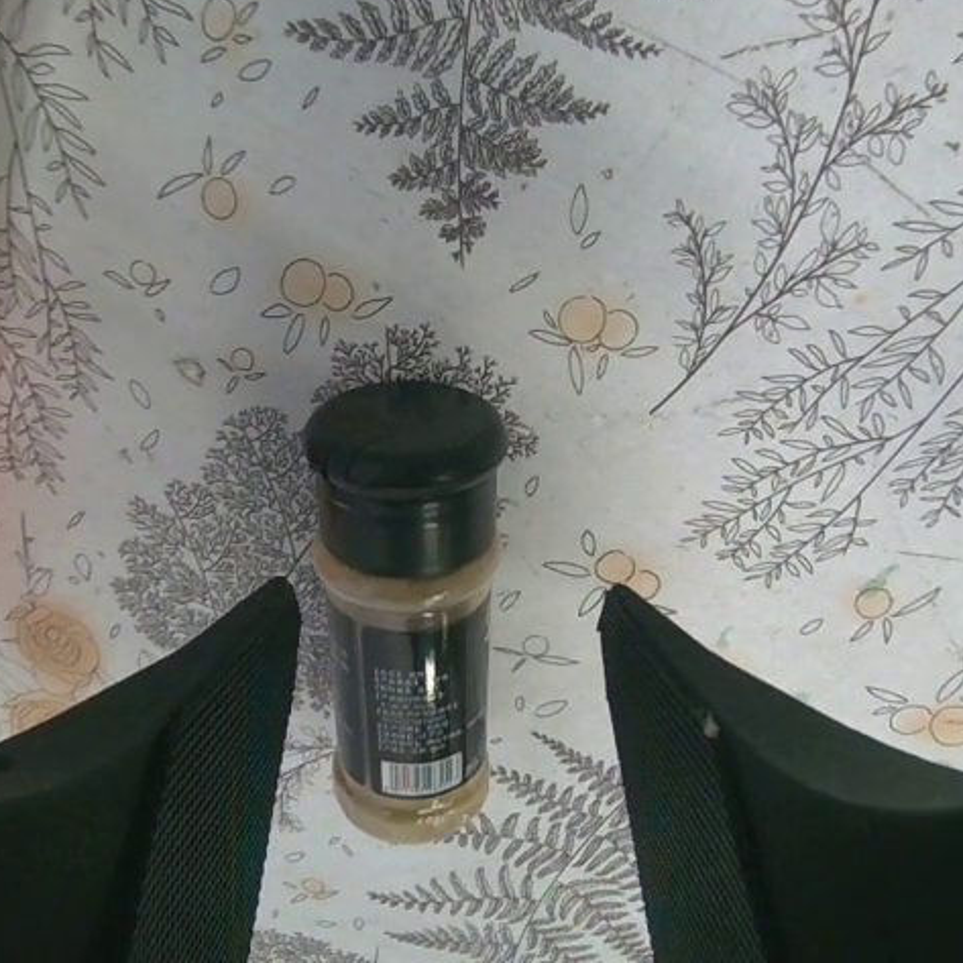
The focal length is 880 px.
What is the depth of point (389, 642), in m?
0.177
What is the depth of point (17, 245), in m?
0.197
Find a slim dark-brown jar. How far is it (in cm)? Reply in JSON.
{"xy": [404, 438], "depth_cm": 16.6}
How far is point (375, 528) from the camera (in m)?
0.165
